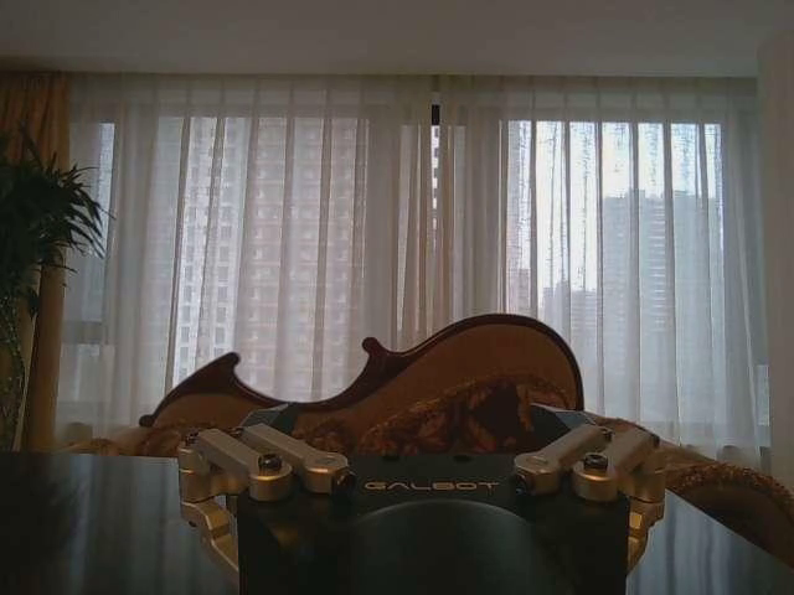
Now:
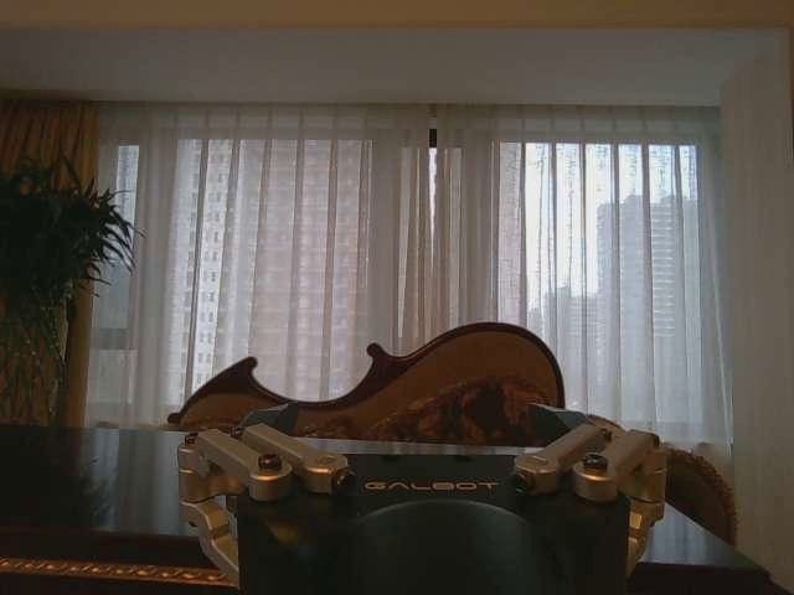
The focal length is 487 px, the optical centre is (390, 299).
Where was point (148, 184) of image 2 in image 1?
[125, 164]
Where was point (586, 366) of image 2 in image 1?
[602, 362]
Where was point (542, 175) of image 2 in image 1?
[554, 155]
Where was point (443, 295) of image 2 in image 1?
[446, 285]
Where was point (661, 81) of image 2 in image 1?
[691, 46]
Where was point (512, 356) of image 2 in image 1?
[526, 352]
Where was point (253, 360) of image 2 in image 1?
[235, 356]
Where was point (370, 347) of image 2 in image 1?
[366, 341]
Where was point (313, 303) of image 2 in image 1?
[304, 292]
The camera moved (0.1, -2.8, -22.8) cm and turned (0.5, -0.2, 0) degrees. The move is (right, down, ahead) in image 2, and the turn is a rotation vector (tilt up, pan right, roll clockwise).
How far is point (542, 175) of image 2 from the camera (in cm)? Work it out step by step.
In image 1: (554, 155)
Lens distortion: small
With the camera's turn undone = (554, 155) rotated by (-0.5, 0.2, 0) degrees = (555, 159)
Shift in y = 159 − 175 = -16 px
Pixels from centre = 159 − 299 = -140 px
Depth = (focal length × move down − pixels from centre × move ahead) / shift = (487 × (-2.8) − (-140) × (-22.8)) / (-16) = (-1363.6 − 3192) / (-16) = -4555.6 / (-16) = 284.7 cm
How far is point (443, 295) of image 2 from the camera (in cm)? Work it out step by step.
In image 1: (446, 285)
Lens distortion: small
With the camera's turn undone = (446, 285) rotated by (-0.5, 0.2, 0) degrees = (448, 289)
Shift in y = 289 − 295 = -6 px, too small to triangulate
Depth ≈ 275.6 cm
